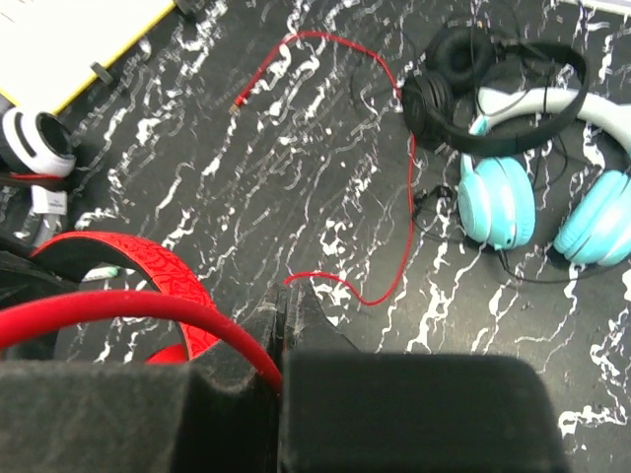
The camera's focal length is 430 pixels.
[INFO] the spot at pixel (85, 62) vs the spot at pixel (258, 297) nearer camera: spot at pixel (258, 297)
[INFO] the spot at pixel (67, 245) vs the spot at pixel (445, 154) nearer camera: spot at pixel (67, 245)
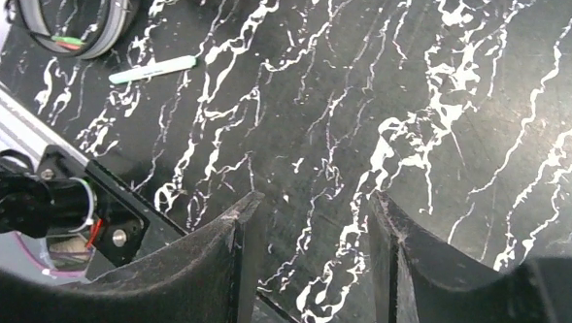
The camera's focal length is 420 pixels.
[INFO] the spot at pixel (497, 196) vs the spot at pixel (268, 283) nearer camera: spot at pixel (497, 196)
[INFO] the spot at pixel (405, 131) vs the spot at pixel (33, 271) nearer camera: spot at pixel (405, 131)
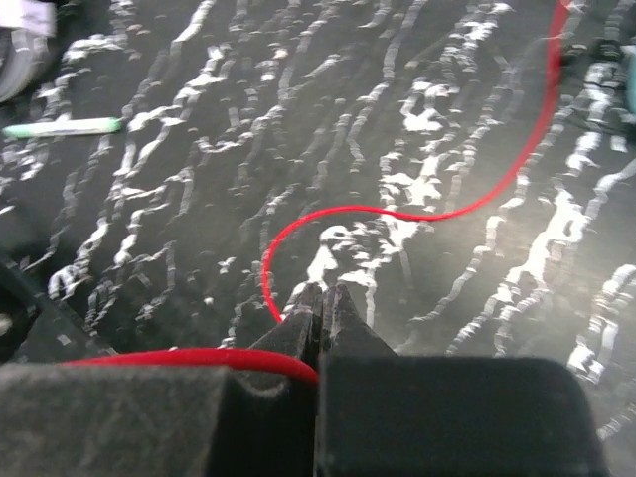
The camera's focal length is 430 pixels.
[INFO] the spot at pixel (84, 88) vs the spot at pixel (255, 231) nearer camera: spot at pixel (255, 231)
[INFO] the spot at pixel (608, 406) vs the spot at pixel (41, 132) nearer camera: spot at pixel (608, 406)
